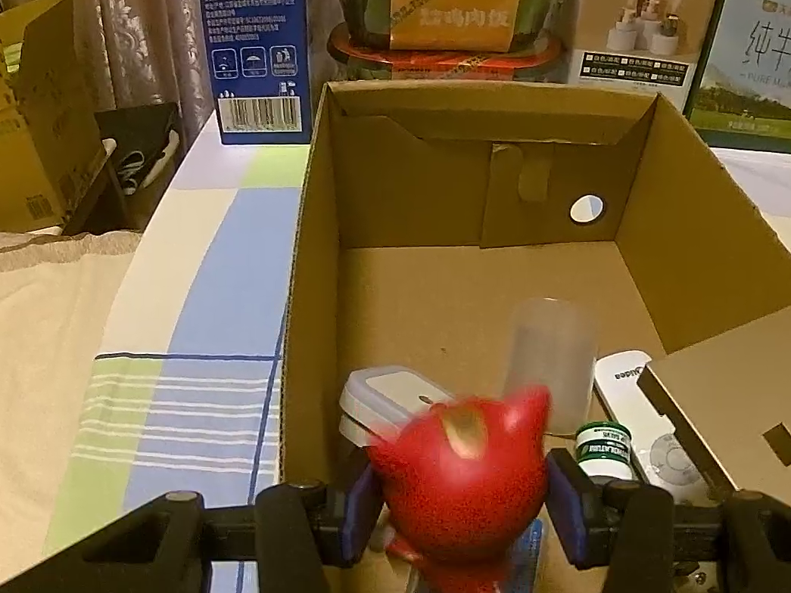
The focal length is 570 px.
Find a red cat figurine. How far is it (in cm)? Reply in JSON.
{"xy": [465, 472], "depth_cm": 12.8}
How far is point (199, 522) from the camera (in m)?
0.085
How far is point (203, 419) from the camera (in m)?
0.294
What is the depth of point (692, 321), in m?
0.319
